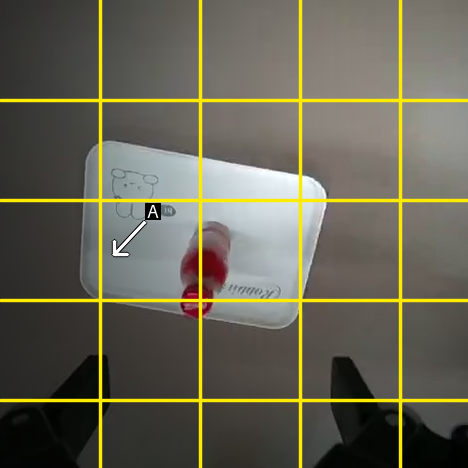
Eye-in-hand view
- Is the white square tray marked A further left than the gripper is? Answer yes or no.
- Yes.
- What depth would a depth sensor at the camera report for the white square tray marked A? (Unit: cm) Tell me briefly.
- It's roughly 51.9 cm from the lens.
